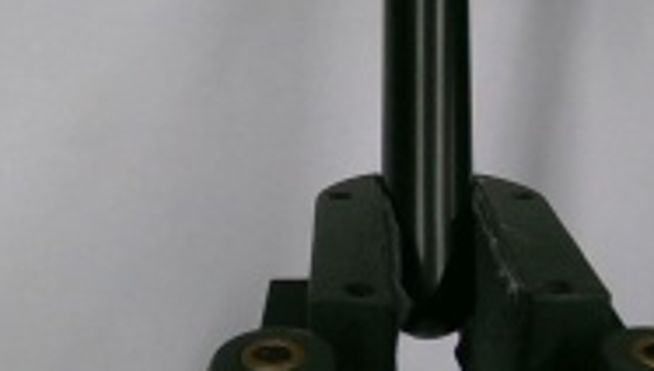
Pick the nearer of the spot at pixel (333,281) and the spot at pixel (449,341). Answer: the spot at pixel (333,281)
The spot at pixel (162,43) is less than 50 centimetres from camera, true? Return a boolean. Answer: true
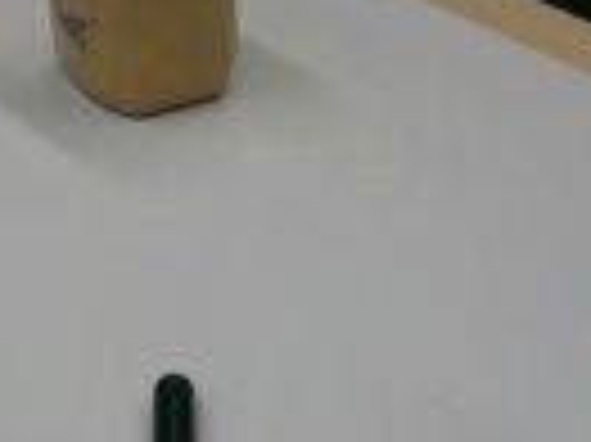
Pick the nearer of the spot at pixel (214,155) and the spot at pixel (354,69). Answer: the spot at pixel (214,155)
The spot at pixel (254,110) is less than 30 centimetres from camera, true? Return a boolean. Answer: false
